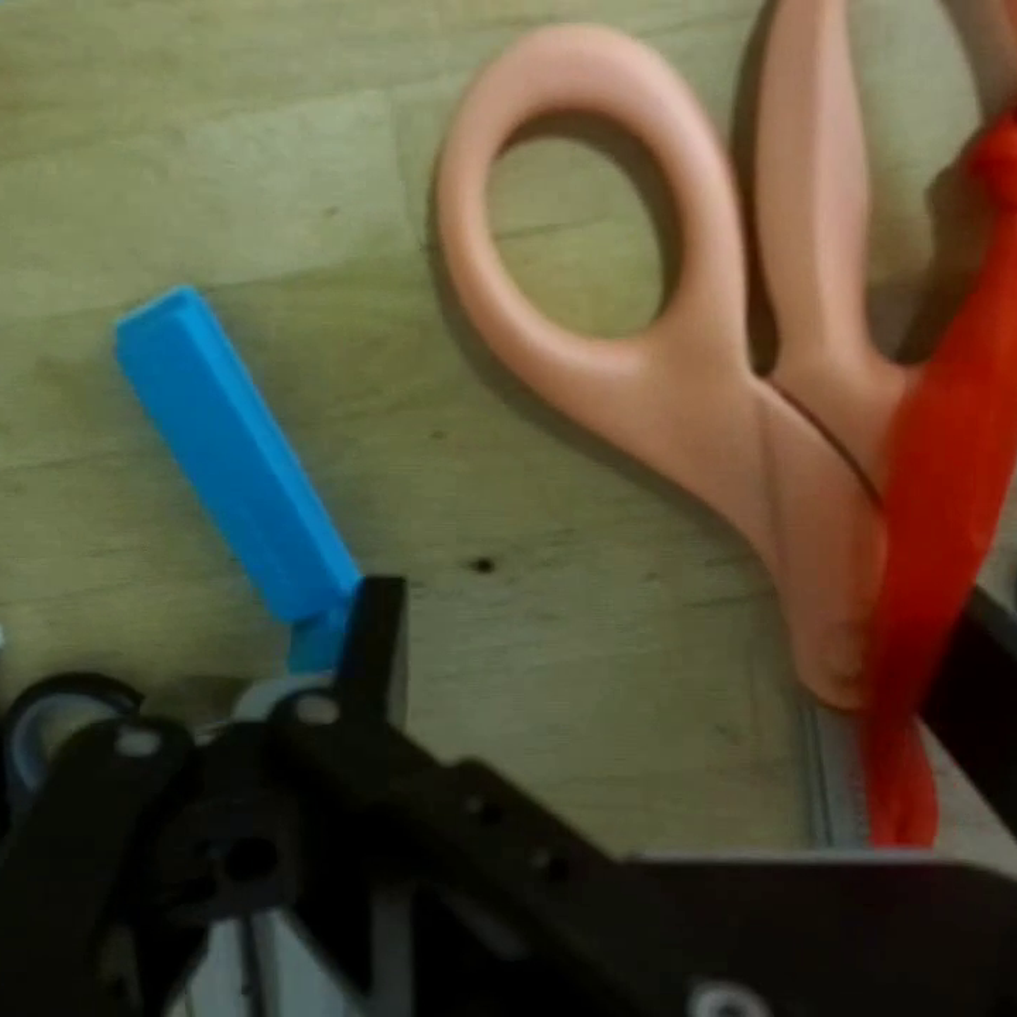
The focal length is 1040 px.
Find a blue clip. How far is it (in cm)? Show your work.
Location: (177, 358)
Edge pixels: (204, 506), (295, 455)
Apparent size = sqrt((295 - 204)**2 + (506 - 455)**2) = 104 px
True size ~ 1.6 cm
Depth = focal length * true size / apparent size = 1040 * 1.6 / 104 = 16.0 cm
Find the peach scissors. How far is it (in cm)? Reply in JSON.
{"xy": [767, 442], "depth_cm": 15.3}
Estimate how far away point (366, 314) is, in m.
0.158
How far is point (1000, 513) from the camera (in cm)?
15.9
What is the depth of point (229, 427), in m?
0.155
